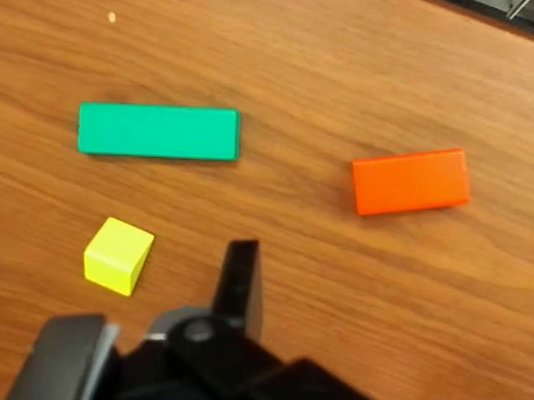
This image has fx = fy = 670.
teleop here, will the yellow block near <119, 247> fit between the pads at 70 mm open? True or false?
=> true
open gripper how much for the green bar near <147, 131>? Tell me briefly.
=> Maybe 29 mm.
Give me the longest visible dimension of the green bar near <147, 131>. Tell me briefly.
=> Around 91 mm, longest side.
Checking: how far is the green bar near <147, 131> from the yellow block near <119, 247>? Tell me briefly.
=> It comes to 68 mm.
